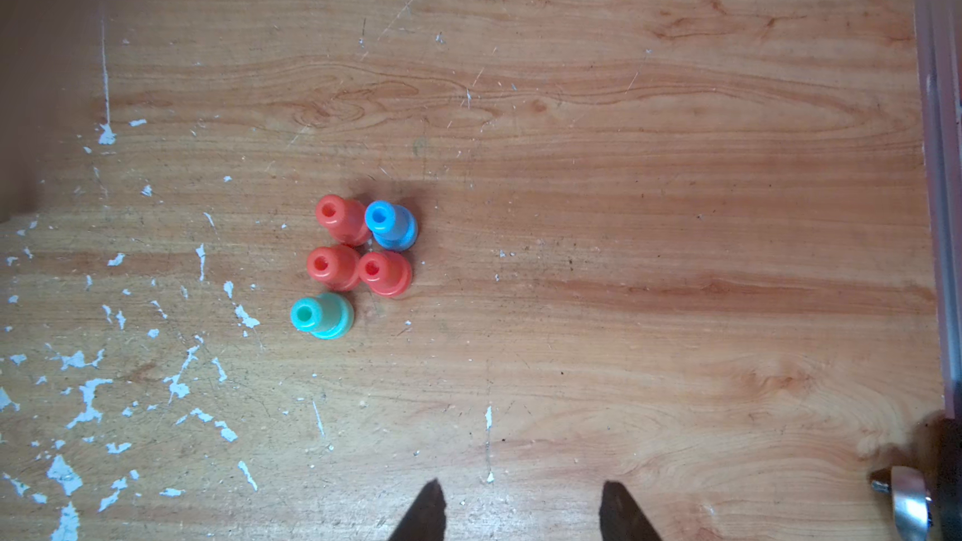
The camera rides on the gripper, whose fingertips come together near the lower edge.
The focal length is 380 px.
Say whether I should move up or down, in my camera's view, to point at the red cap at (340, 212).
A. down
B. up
B.
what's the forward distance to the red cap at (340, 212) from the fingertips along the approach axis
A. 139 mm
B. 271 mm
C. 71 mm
A.
